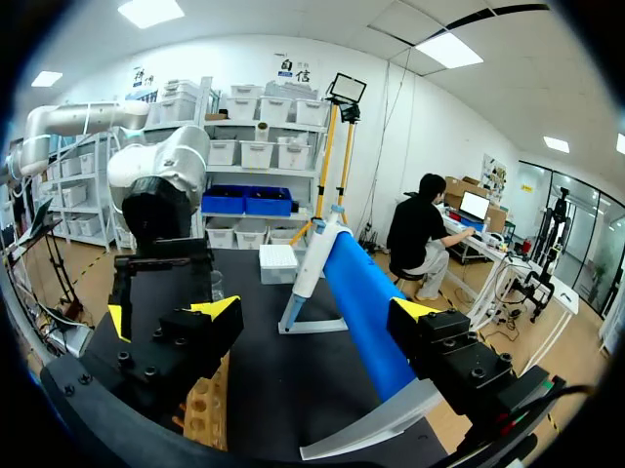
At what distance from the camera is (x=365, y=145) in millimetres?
2348

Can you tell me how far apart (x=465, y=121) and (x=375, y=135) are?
1948 millimetres

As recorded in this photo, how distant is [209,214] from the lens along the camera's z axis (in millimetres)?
1698

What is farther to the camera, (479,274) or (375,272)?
(479,274)

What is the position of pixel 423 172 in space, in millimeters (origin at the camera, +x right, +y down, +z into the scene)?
(1560, -815, 2656)

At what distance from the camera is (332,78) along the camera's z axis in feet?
6.431

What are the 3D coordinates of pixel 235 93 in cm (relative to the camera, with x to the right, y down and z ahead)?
(-73.5, -122.5, 147.7)

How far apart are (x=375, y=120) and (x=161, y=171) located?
2.577m

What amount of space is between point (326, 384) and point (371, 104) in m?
2.689

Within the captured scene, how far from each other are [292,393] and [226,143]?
1.807 metres

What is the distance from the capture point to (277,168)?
1787 mm

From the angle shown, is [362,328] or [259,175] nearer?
[362,328]

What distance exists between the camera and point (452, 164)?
2.724 meters

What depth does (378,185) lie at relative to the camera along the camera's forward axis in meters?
2.570

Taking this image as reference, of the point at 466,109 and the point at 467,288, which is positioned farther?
the point at 466,109

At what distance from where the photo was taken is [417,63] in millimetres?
1802

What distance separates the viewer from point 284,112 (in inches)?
63.07
